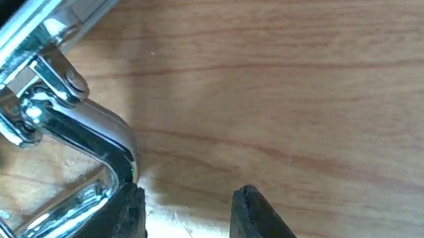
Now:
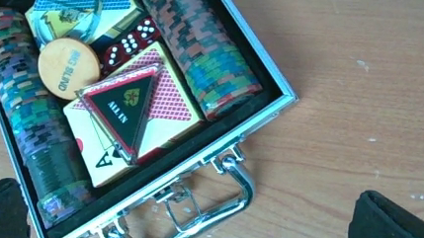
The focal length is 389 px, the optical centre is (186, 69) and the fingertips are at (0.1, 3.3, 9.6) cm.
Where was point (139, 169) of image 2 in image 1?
out of view
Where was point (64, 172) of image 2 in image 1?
out of view
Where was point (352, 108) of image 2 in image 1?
out of view
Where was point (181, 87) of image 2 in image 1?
out of view
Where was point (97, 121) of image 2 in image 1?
out of view
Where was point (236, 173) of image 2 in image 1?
[72, 127]
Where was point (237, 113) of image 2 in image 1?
out of view
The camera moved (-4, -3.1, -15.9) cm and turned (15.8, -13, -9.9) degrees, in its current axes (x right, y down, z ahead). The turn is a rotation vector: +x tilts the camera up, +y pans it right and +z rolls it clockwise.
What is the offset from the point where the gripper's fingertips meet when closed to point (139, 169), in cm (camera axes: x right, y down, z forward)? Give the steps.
Same point in image 1: out of view, so can't triangulate
Depth ≈ 26.0 cm
Right of the camera = (x - centre x) · depth / focal length = (139 - 186) · 26.0 / 389 = -3.1 cm
Down from the camera = (y - centre y) · depth / focal length = (169 - 69) · 26.0 / 389 = 6.7 cm
From the fingertips = (right, down, depth) - fingertips = (-3.1, 6.7, 26.0) - (0.1, 3.3, 9.6) = (-3.2, 3.4, 16.4) cm
Would the fingertips close on that exact spot? no
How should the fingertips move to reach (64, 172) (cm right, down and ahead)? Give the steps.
Same point in image 1: out of view, so can't triangulate
Depth ≈ 27.3 cm
Right of the camera = (x - centre x) · depth / focal length = (64 - 186) · 27.3 / 389 = -8.6 cm
Down from the camera = (y - centre y) · depth / focal length = (172 - 69) · 27.3 / 389 = 7.2 cm
From the fingertips = (right, down, depth) - fingertips = (-8.6, 7.2, 27.3) - (0.1, 3.3, 9.6) = (-8.7, 3.9, 17.7) cm
Would the fingertips close on that exact spot? no
